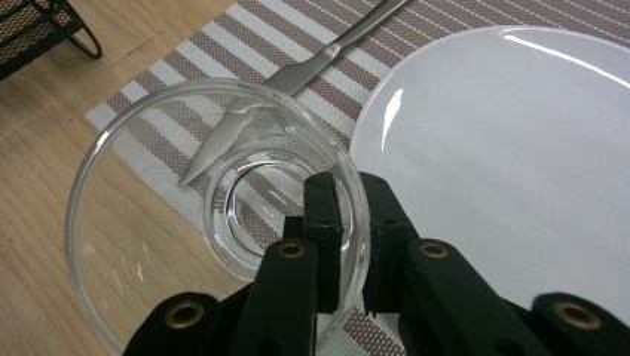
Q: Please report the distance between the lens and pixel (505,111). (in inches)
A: 7.2 inches
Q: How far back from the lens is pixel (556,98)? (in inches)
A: 7.2 inches
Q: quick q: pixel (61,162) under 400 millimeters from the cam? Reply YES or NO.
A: YES
